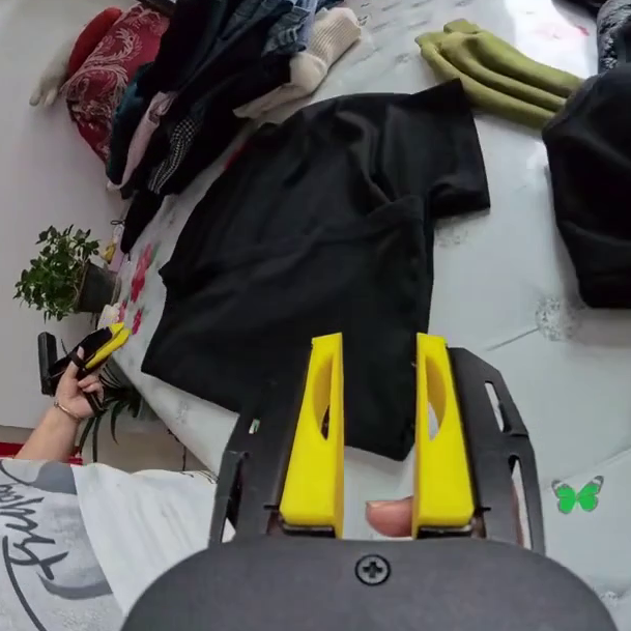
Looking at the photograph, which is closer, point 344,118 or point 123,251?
point 344,118

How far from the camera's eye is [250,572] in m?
0.04

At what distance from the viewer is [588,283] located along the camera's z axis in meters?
0.16

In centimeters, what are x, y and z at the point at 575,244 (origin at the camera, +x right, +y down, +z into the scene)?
(20.7, -6.5, 17.4)

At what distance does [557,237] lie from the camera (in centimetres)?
20.9

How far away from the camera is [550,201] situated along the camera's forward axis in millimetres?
219

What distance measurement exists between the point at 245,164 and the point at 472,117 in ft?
1.56

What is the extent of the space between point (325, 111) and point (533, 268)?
1.366 ft

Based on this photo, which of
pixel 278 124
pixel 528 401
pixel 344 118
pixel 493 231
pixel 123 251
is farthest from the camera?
pixel 123 251

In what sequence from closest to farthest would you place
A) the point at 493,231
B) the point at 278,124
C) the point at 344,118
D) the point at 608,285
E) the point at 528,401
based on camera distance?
1. the point at 608,285
2. the point at 528,401
3. the point at 493,231
4. the point at 344,118
5. the point at 278,124

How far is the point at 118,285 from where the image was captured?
1238mm

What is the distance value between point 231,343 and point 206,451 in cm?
19.9

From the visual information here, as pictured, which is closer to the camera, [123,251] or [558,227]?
[558,227]

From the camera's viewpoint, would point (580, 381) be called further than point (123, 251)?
No

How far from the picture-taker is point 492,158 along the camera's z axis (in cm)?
27.1

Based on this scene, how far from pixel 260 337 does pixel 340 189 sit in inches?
9.17

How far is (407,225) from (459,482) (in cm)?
26.7

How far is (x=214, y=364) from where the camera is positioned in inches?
19.03

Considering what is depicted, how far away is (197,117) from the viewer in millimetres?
695

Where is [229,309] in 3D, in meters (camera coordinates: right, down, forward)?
(-0.144, -0.012, 0.485)

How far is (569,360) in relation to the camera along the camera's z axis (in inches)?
7.13

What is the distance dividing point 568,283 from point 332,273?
25.2 cm

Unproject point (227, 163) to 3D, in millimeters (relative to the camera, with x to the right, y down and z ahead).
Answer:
(-254, -425, 754)
